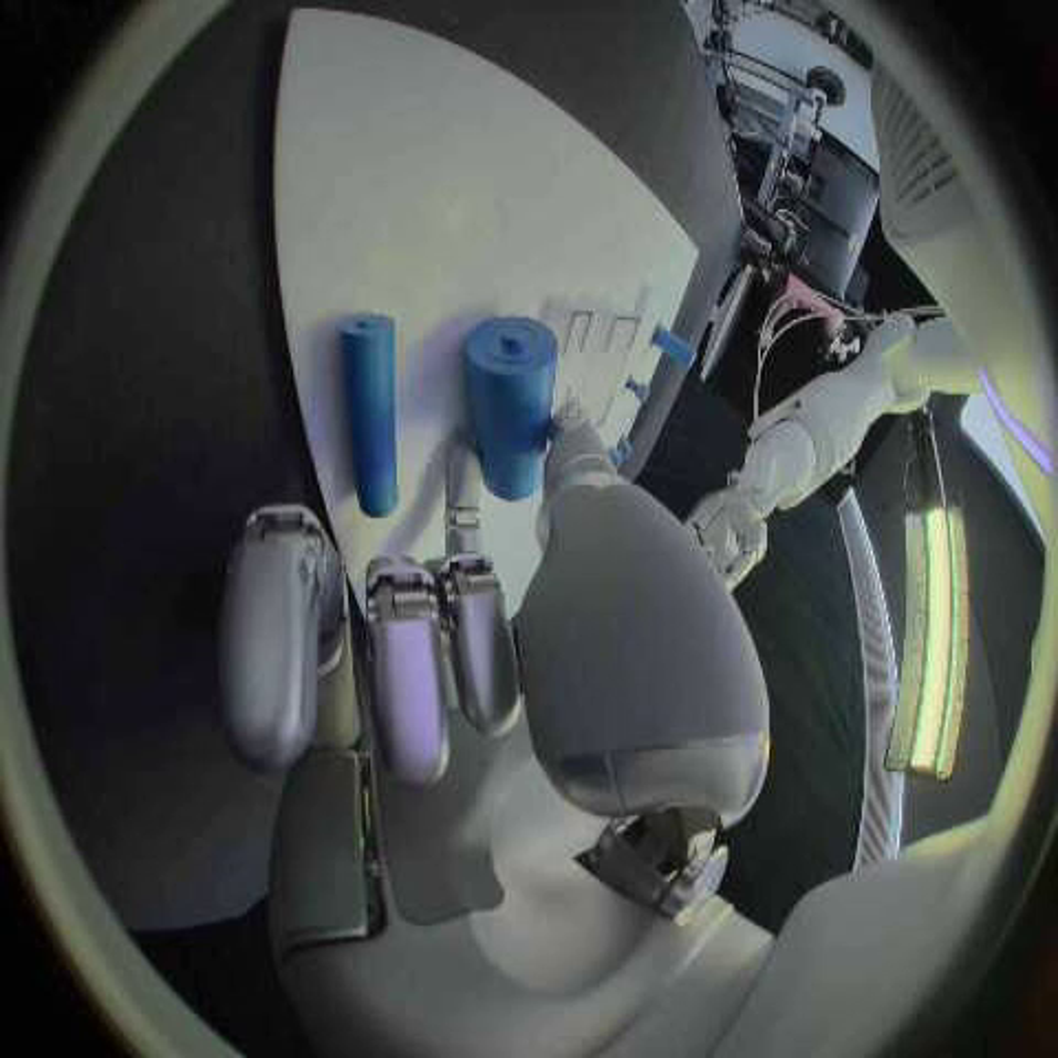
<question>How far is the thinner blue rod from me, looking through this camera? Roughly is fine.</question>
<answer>Around 7 cm</answer>
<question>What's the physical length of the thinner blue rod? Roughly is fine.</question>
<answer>Around 5 cm</answer>
